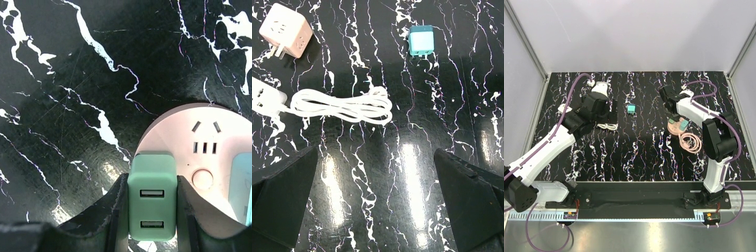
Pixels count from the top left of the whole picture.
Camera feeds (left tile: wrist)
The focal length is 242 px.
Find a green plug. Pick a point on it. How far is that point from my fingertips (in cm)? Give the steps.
Where the fingertips would meet: at (153, 182), depth: about 14.9 cm
Green plug: at (152, 203), depth: about 12.0 cm
Ahead = object depth - fingertip depth = 12.0 - 14.9 = -2.9 cm
Right of the fingertips: about 0.0 cm
Down from the fingertips: about 0.7 cm
Distance = sqrt(ahead^2 + right^2 + down^2) = sqrt((-2.9)^2 + 0.0^2 + 0.7^2) = 3.0 cm
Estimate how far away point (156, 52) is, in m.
0.17
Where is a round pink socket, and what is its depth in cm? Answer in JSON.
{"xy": [203, 132], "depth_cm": 16.0}
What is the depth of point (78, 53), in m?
0.18
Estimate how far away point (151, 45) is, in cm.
17.4
